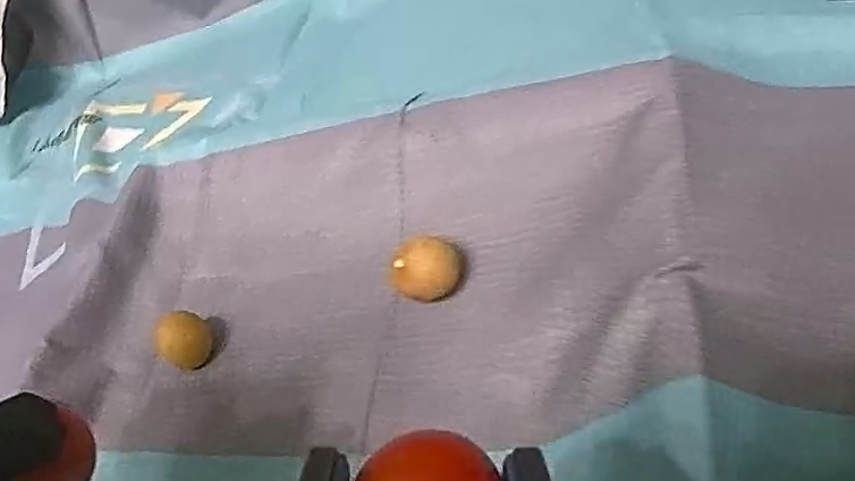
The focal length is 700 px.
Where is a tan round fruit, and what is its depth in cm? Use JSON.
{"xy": [425, 267], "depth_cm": 26.6}
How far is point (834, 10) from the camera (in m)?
0.31
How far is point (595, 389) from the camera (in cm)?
21.4
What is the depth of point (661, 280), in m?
0.21
